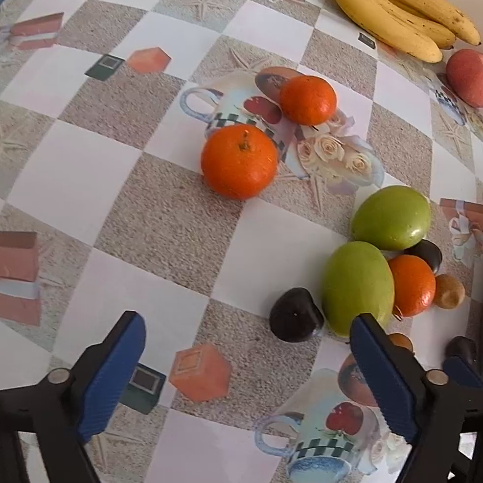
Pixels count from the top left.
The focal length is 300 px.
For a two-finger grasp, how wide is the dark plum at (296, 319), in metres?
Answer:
0.026
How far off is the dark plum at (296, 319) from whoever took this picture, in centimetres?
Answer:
13.8
